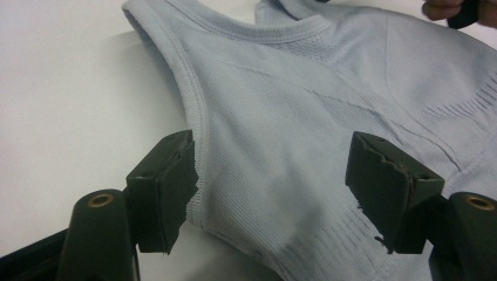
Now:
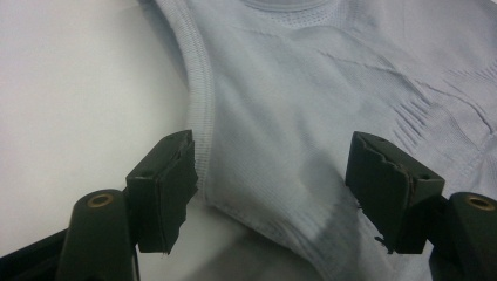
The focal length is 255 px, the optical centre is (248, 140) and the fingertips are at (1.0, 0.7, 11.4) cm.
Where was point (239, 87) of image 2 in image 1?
[232, 119]
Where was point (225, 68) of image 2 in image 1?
[219, 106]
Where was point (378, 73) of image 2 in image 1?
[359, 111]
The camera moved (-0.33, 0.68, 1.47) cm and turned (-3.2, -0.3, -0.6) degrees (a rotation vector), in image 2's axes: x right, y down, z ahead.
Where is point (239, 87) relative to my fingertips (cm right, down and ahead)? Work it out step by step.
Match in image 1: (232, 119)
Lens distortion: small
With the camera's turn undone = (232, 119) rotated by (3.2, 0.3, 0.6) degrees = (234, 104)
Disparity in y = 104 - 87 = 17 px
Pixels from centre = 104 - 140 = -36 px
Depth = (focal length × move down - pixels from centre × move ahead) / disparity = (255 × 0.68 - (-36) × 1.47) / 17 = (173.4 - (-52.92)) / 17 = 226.32 / 17 = 13.3 cm
Right of the camera = (x - centre x) × depth / focal length = (239 - 248) × 13.3 / 255 = -0.5 cm
Down from the camera = (y - centre y) × depth / focal length = (87 - 140) × 13.3 / 255 = -2.8 cm
Offset = (right, down, depth) - fingertips = (-0.5, -2.8, 13.3) - (1.0, 0.7, 11.4) = (-1.5, -3.5, 1.9) cm
Between the fingers? no
